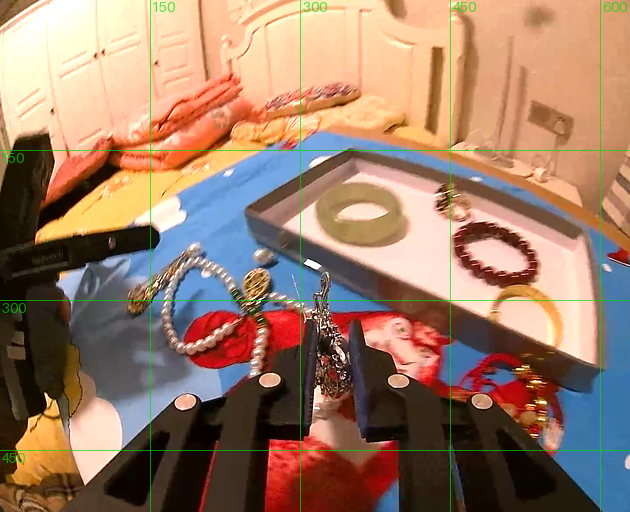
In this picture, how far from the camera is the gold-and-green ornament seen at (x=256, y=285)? about 19.2 cm
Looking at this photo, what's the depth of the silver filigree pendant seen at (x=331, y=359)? about 11.3 cm
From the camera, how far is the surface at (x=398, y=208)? about 22.5 cm
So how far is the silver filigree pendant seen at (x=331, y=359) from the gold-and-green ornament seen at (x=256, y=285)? about 9.6 cm
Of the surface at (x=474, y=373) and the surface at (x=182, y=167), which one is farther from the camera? the surface at (x=182, y=167)
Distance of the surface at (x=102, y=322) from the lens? about 17.9 cm
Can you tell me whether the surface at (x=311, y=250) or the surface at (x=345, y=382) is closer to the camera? the surface at (x=345, y=382)
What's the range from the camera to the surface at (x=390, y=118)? about 90.7 cm
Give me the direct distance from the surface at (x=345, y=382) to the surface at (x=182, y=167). about 100.7 cm
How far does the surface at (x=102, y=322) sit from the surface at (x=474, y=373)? about 28.5 cm
